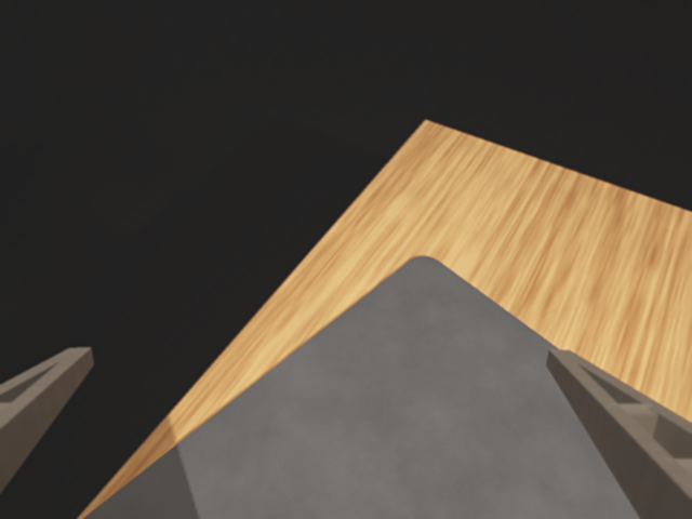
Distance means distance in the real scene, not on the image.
<question>Distance, the spot at (163, 469) to the spot at (103, 380)? Reply in plain English.</question>
<answer>Going straight from the spot at (163, 469) to the spot at (103, 380) covers 3.8 ft.</answer>
<question>i need the depth for the spot at (163, 469)
Reply in plain English.</question>
<answer>The spot at (163, 469) appears at a camera distance of 1.0 ft.</answer>
<question>Depth ordering question: the spot at (468, 502) in front of the spot at (310, 55) relative to the camera?</question>
<answer>Yes.</answer>
